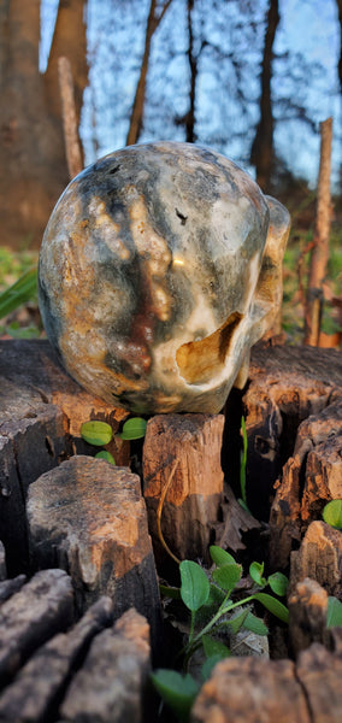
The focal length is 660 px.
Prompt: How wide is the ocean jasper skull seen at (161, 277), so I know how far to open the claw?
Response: 7.3 cm

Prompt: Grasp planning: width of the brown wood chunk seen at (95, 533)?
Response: 3.2 cm

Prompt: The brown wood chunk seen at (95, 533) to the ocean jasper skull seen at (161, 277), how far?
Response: 7.4 cm

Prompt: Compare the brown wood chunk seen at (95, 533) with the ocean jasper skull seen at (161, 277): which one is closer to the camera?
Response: the brown wood chunk

